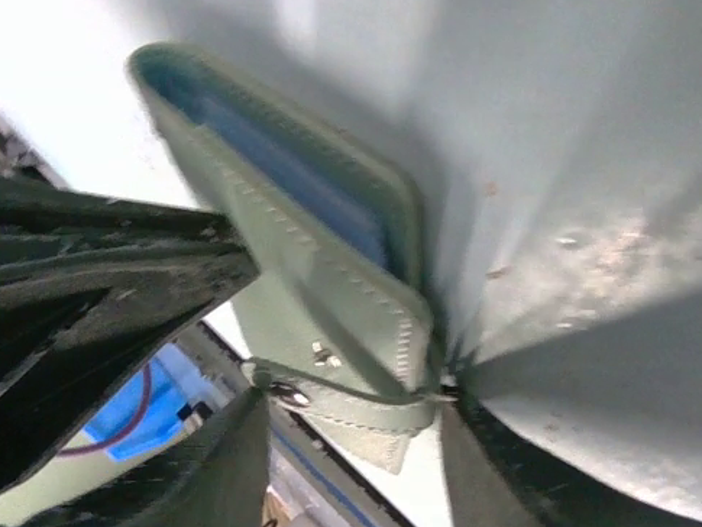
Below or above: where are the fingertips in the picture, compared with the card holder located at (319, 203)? below
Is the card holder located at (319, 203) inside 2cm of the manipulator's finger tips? no
